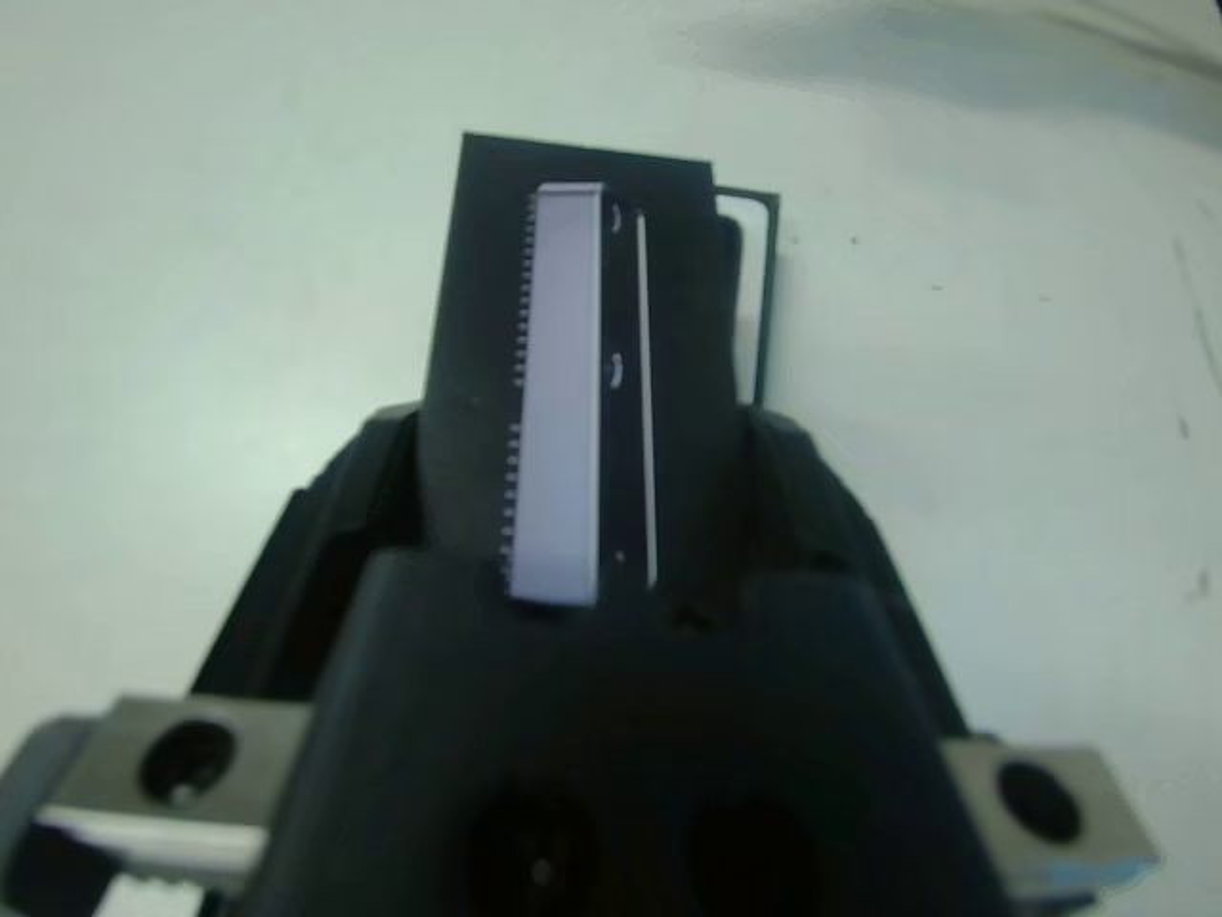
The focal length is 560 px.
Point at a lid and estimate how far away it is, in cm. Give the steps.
Location: (583, 363)
Endpoints: (431, 364), (734, 381)
Span in pixels = √((734 − 431)² + (381 − 364)²) = 303 px
True span ≈ 5.3 cm
Depth = focal length × true span / span in pixels = 560 × 5.3 / 303 = 9.8 cm
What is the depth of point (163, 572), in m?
0.157
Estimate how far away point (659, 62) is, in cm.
22.2
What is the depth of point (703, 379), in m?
0.099
